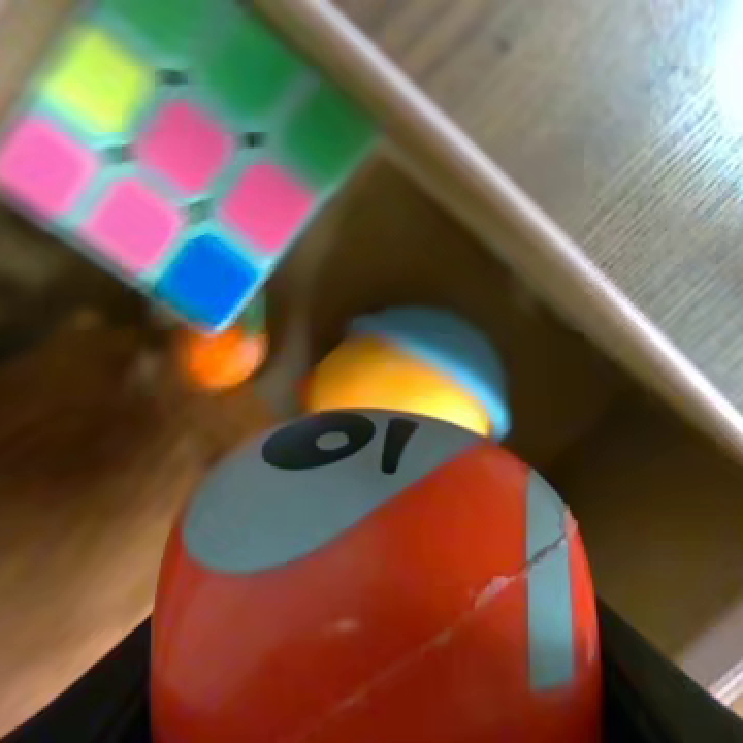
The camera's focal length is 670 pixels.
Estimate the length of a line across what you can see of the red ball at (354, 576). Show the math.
Actual size: about 4.6 cm
Endpoints: (159, 576), (589, 576)
Size in the image = 589 - 159 = 430 px
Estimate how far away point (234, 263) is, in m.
0.140
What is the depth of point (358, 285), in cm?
20.3
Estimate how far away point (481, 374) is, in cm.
17.6
